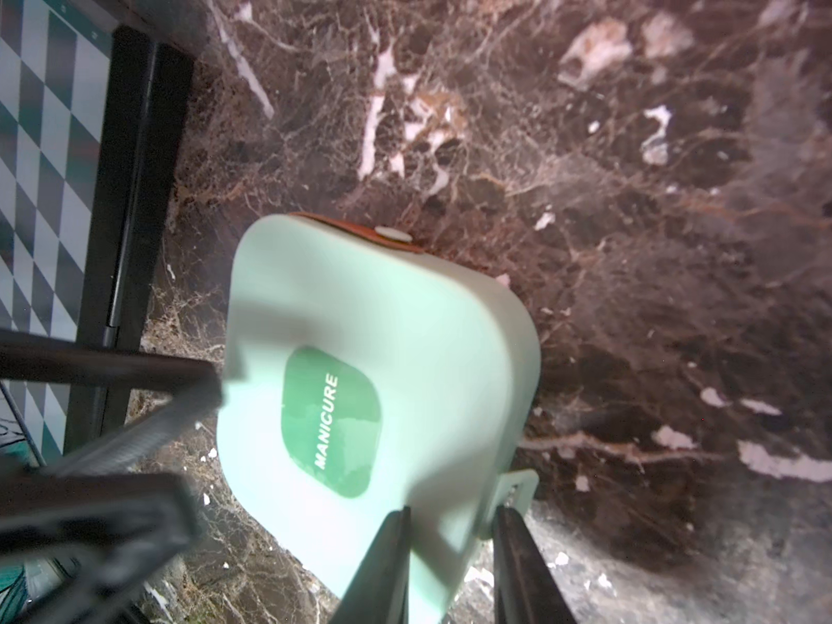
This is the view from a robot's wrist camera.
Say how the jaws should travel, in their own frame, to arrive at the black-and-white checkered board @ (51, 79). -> left 19.4 cm / up 11.0 cm / forward 13.5 cm
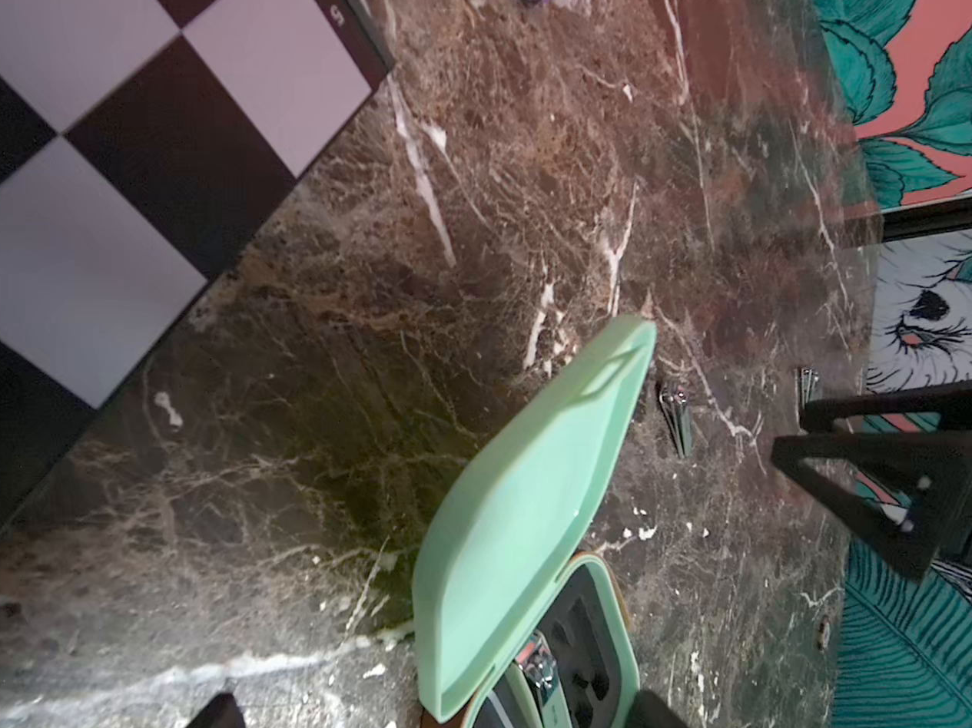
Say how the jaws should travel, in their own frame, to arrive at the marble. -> right 8.2 cm / up 8.4 cm / forward 21.4 cm
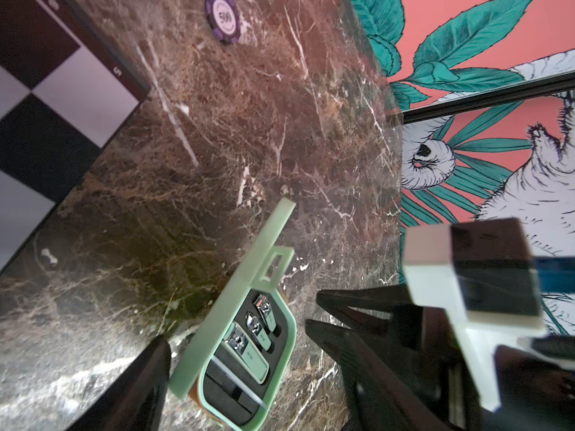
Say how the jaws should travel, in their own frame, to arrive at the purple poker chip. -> left 2.2 cm / up 13.2 cm / forward 20.7 cm
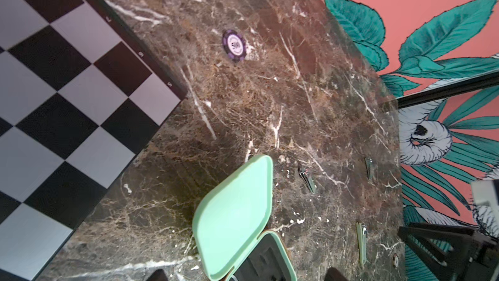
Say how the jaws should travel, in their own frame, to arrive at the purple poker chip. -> left 1.4 cm / up 9.0 cm / forward 26.4 cm
